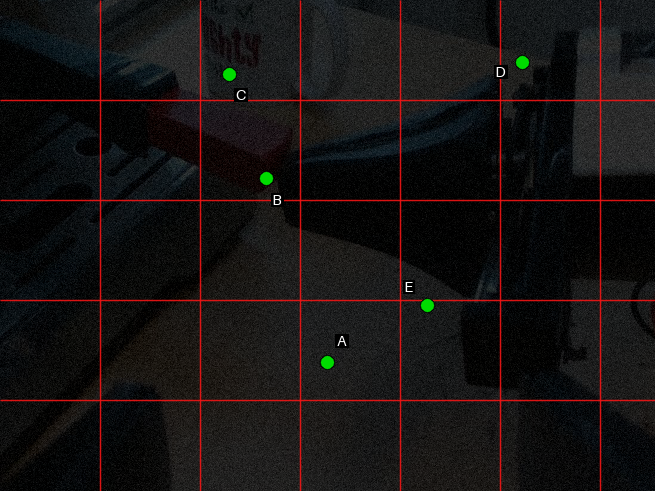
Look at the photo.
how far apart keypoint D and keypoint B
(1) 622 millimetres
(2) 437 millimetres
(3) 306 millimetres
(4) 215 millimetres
(2)
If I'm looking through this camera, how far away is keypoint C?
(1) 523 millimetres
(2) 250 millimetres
(1)
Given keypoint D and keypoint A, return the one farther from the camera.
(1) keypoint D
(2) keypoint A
(1)
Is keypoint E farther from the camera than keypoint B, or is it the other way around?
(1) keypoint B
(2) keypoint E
(2)
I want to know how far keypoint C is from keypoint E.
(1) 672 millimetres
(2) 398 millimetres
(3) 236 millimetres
(3)
